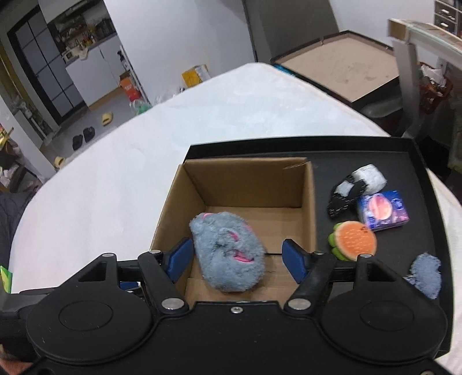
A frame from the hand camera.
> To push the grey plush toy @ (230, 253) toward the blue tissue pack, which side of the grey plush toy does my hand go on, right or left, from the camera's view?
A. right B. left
B. left
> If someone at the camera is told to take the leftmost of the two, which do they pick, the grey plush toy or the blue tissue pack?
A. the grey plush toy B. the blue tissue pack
A. the grey plush toy
